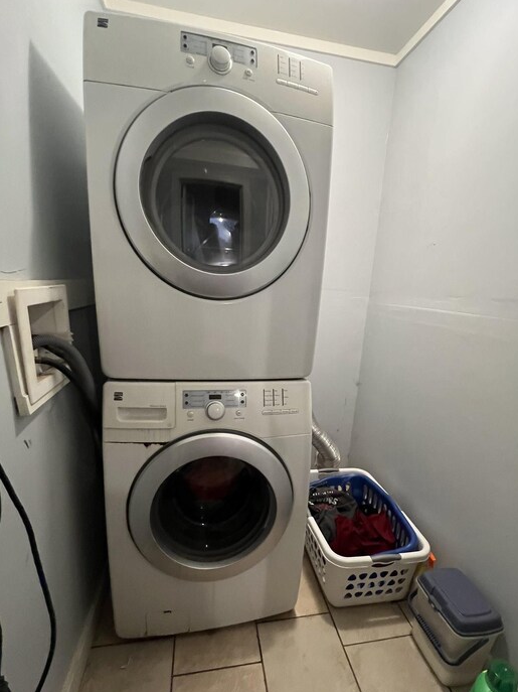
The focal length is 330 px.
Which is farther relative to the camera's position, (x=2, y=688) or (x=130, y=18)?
(x=130, y=18)

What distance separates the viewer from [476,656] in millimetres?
794

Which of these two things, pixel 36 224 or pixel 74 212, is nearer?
pixel 36 224

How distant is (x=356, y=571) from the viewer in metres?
0.98

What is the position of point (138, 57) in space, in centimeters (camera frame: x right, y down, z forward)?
(-24, -57, 73)

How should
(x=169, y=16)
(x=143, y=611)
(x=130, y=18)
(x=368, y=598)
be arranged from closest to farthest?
(x=130, y=18) < (x=143, y=611) < (x=368, y=598) < (x=169, y=16)

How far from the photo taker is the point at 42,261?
760 millimetres

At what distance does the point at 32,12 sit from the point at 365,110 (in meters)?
1.21

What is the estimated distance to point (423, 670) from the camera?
867mm

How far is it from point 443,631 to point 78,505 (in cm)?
107

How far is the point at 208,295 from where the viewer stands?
786mm

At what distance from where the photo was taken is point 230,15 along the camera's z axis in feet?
4.36

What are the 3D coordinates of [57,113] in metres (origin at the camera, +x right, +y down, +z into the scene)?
(-0.47, -0.54, 0.86)

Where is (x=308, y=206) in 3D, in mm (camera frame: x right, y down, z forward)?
(117, -316, 805)

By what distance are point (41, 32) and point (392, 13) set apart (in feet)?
3.78

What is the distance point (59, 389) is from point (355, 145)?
1.48 meters

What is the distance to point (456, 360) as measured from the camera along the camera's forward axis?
1036 millimetres

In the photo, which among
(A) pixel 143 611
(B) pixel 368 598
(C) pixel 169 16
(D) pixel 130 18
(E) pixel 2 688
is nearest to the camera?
(E) pixel 2 688

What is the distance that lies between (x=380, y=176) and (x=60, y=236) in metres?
1.32

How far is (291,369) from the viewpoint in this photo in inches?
34.4

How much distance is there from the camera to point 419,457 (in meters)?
1.17

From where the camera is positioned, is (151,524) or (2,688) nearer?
(2,688)

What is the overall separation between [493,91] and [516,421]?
92 cm
